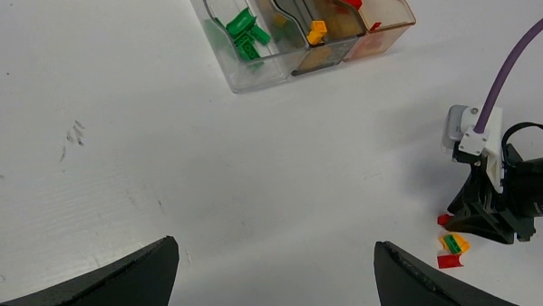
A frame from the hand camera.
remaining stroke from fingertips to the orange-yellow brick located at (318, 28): 0.382 metres.
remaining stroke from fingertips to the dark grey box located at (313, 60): 0.313 metres.
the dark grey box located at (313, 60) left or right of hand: Right.
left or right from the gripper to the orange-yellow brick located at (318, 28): Right.
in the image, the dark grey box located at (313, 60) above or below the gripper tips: Above.
